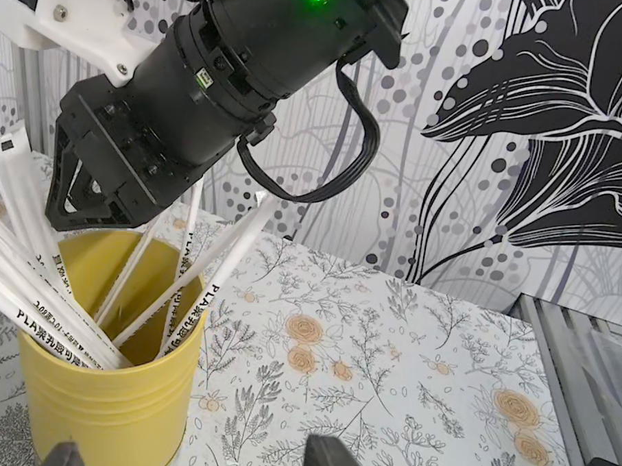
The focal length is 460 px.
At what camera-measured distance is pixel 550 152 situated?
22.97 inches

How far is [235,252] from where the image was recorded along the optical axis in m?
0.270

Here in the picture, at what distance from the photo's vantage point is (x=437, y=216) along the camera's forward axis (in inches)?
25.34

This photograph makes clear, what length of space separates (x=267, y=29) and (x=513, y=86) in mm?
443

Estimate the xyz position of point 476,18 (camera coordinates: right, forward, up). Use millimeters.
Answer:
(162, 527, 210)

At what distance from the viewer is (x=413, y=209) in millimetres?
644

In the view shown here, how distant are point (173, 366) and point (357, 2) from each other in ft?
0.618

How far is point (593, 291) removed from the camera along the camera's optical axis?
658mm

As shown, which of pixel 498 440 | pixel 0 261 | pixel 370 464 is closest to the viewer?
pixel 0 261

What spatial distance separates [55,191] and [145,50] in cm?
9.1

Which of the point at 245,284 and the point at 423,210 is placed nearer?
the point at 245,284

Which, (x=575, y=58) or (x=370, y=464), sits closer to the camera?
(x=370, y=464)

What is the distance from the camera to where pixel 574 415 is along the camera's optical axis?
20.93 inches

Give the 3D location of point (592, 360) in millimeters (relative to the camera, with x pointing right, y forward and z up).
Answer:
(285, 605, -124)

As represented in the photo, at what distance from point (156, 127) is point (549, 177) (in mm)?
509

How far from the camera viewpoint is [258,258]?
584mm

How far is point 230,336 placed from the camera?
1.541 feet

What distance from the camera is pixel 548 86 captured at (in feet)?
1.806

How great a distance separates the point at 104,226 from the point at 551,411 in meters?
0.469

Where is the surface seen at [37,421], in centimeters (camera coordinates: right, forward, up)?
(-15.8, 24.7, -10.4)

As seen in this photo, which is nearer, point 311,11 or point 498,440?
point 311,11

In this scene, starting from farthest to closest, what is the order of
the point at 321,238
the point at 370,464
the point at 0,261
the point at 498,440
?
1. the point at 321,238
2. the point at 498,440
3. the point at 370,464
4. the point at 0,261

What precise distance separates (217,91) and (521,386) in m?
0.469
